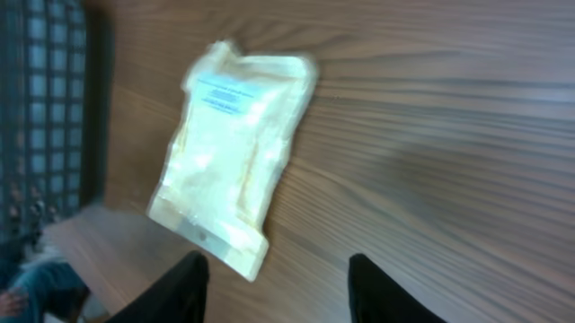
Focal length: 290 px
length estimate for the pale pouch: 22.0 centimetres
